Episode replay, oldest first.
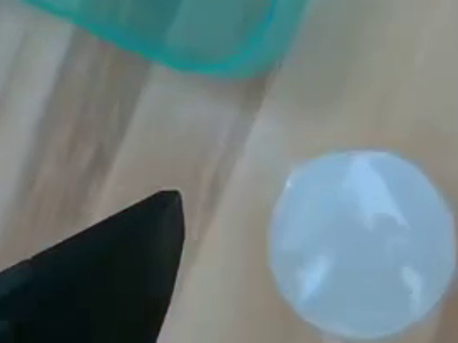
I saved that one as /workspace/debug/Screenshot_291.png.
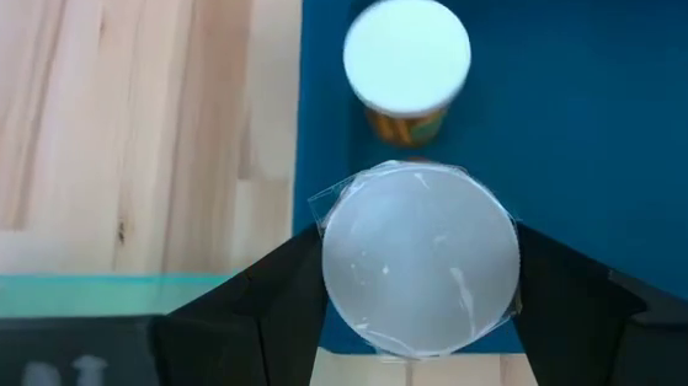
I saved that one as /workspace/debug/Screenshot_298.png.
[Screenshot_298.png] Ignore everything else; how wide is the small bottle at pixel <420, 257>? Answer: From the image, the width of the small bottle at pixel <420, 257> is estimated at 1.8 in.
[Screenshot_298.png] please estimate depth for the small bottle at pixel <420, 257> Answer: The estimated depth of the small bottle at pixel <420, 257> from the camera is 3.5 in.
